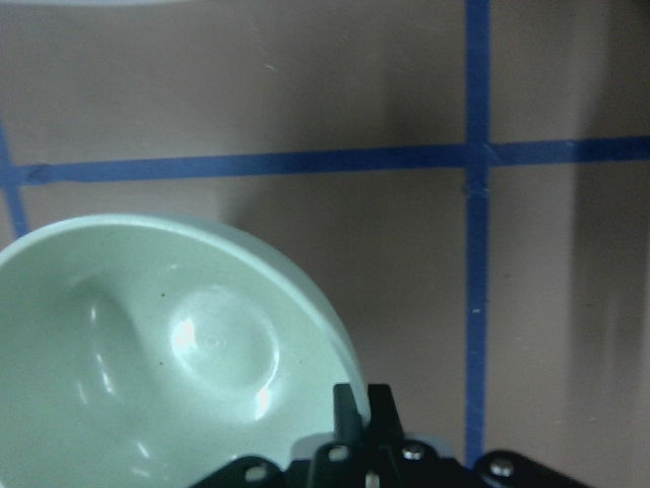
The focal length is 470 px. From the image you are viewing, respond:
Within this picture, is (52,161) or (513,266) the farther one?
(52,161)

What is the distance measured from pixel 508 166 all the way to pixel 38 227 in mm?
239

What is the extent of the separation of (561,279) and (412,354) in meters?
0.08

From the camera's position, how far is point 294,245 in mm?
230

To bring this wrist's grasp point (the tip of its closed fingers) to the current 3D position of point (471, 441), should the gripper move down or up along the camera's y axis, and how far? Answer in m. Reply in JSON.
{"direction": "down", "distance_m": 0.044}

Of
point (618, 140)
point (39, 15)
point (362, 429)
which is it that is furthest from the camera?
point (39, 15)

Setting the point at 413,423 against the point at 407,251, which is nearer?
the point at 407,251

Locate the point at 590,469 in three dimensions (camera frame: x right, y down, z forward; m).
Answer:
(0.135, 0.115, 0.241)

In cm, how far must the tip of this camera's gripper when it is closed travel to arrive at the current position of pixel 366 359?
7.8

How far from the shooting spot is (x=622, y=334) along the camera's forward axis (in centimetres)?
21.9

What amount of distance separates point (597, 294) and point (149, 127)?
22.3cm

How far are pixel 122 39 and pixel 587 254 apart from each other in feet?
0.76

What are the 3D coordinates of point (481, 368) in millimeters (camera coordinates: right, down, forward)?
(76, 61, 231)

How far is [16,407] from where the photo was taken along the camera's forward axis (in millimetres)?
164

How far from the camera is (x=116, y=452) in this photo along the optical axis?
18.5 centimetres

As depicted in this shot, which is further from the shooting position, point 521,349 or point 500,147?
point 521,349

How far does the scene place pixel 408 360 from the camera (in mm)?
234

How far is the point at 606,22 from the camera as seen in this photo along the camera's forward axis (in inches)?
7.33

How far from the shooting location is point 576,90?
0.639 feet

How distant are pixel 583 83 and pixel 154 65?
187 millimetres

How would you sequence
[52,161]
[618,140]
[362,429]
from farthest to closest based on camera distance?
[52,161] > [618,140] > [362,429]

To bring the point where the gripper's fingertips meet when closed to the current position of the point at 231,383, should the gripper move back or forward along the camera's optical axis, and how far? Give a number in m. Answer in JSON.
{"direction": "forward", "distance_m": 0.043}

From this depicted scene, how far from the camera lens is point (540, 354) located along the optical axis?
0.743 ft

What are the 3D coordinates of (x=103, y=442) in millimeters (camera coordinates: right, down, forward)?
(-87, 77, 184)

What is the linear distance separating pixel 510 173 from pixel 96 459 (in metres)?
0.20

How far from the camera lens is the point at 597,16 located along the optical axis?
18.6 cm

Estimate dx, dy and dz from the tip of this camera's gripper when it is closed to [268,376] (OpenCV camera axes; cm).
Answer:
(-3.6, -0.2, 4.0)
